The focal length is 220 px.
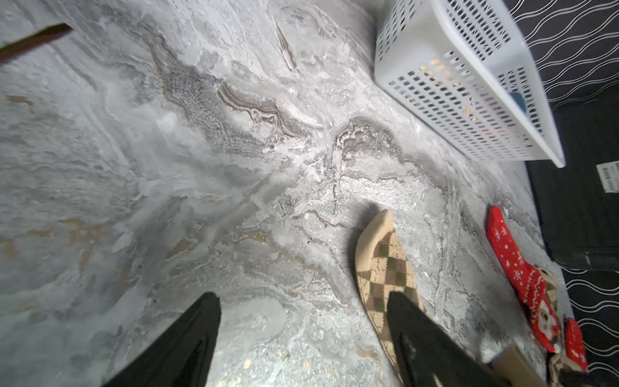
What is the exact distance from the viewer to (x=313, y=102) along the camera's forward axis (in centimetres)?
22.6

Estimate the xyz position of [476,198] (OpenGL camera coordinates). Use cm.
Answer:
(30.0, -2.4, -37.9)

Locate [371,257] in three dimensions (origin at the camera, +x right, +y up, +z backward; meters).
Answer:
(0.062, -0.064, -0.203)

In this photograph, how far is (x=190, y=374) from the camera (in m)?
0.079

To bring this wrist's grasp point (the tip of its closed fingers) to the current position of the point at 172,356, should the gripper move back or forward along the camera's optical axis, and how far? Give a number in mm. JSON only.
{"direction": "back", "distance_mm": 31}

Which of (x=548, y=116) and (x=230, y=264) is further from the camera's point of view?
(x=548, y=116)

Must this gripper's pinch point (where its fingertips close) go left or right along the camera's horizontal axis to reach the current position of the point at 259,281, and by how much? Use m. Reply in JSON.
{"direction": "left", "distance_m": 0.033}

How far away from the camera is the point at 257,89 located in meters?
0.193

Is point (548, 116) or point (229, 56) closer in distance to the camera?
point (229, 56)

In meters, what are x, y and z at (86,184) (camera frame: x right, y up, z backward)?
(-0.121, -0.001, -0.119)

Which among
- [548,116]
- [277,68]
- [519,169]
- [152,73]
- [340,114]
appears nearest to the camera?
[152,73]

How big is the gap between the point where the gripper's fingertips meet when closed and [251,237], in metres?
0.077

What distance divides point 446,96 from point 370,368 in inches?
11.34

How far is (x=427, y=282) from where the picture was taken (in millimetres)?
253

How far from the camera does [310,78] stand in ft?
0.760

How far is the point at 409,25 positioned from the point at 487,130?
181mm

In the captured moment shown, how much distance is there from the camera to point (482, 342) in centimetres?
28.3

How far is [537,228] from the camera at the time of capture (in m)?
0.524

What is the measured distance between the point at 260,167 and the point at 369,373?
0.623 ft

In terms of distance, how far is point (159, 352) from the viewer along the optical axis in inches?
2.48

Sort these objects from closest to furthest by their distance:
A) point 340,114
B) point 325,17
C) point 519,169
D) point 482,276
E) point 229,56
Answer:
point 229,56 → point 340,114 → point 325,17 → point 482,276 → point 519,169

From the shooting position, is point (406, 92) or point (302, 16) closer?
point (302, 16)

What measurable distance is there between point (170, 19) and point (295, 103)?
0.374 feet

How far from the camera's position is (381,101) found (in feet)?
0.965

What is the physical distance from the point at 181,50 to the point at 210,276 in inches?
6.18

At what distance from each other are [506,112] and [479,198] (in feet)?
0.640

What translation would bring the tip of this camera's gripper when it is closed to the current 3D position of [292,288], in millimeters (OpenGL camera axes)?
(-10, -25, -72)
